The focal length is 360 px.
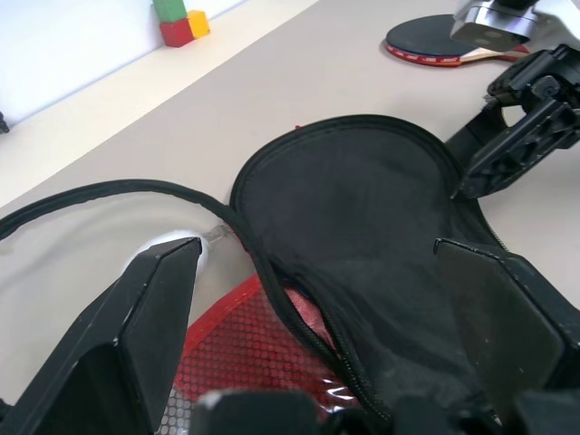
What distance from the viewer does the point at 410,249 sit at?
0.238 m

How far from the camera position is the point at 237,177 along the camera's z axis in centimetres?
31.1

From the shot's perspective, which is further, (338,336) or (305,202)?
(305,202)

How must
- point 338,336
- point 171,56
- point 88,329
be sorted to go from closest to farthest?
point 88,329 < point 338,336 < point 171,56

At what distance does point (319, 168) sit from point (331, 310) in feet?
0.480

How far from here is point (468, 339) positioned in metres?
0.087

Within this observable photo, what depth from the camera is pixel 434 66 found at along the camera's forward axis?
16.90 inches

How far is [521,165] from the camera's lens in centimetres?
21.4

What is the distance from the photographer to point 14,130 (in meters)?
0.526

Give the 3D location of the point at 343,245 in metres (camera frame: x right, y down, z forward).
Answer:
(0.036, 0.018, 0.246)

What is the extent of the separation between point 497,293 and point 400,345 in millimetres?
132

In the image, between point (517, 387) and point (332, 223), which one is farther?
point (332, 223)

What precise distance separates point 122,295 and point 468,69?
458mm

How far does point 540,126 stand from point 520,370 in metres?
0.187

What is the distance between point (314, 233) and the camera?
257mm

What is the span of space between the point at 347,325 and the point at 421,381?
4.6 centimetres

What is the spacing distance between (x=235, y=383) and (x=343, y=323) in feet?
0.215

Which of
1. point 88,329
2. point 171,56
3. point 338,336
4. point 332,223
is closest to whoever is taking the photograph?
point 88,329

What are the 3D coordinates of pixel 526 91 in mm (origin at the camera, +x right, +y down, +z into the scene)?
(144, -78, 216)

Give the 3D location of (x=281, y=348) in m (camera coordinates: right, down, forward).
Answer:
(-0.005, 0.071, 0.196)

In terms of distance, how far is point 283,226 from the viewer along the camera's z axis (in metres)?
0.268

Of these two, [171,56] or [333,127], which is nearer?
[333,127]

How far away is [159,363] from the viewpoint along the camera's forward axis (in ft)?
0.234
